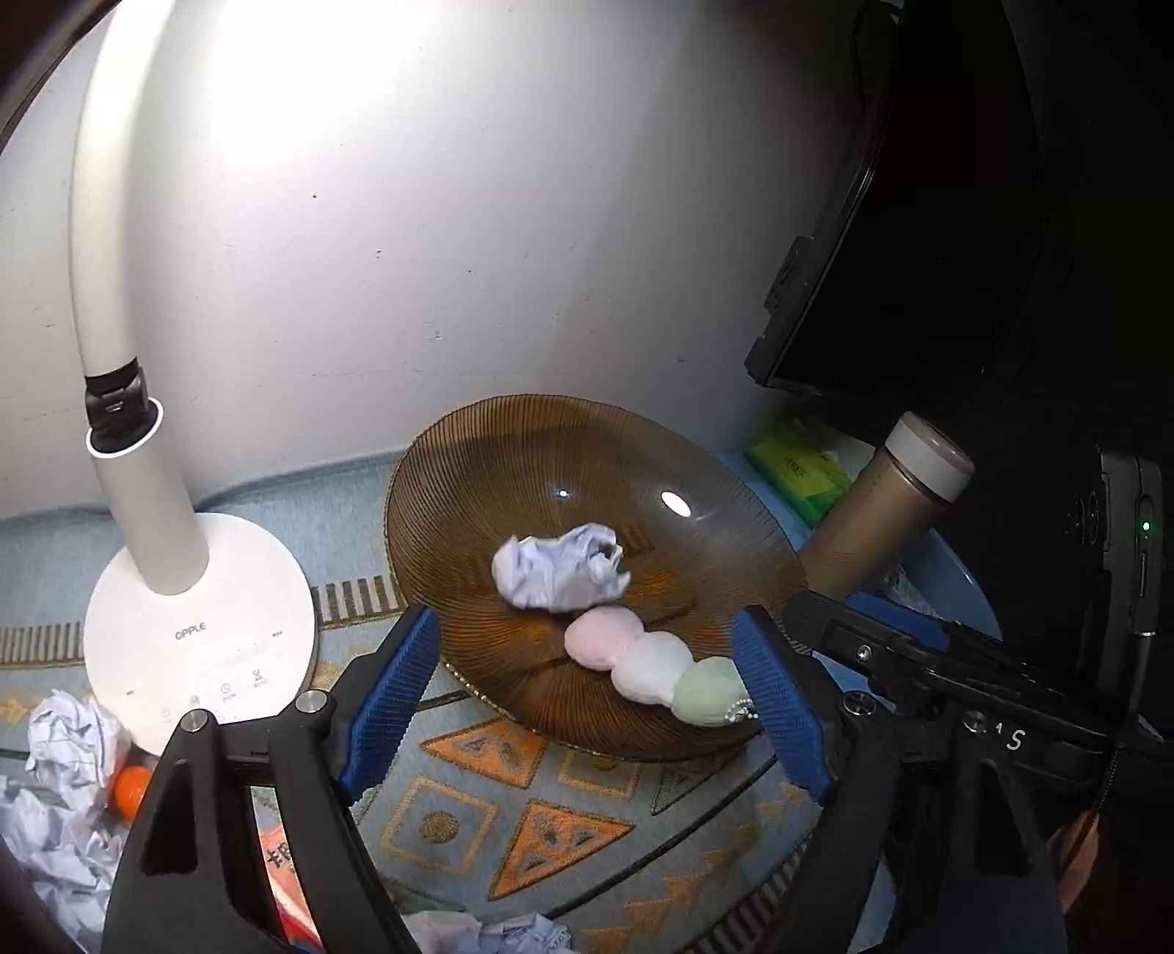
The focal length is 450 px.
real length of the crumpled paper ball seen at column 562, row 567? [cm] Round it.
8 centimetres

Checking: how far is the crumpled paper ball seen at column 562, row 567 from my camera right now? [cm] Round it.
26 centimetres

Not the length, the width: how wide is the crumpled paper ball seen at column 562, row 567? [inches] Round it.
2 inches

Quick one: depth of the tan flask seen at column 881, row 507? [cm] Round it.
26 centimetres

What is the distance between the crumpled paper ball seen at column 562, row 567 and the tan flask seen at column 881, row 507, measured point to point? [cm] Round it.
22 centimetres

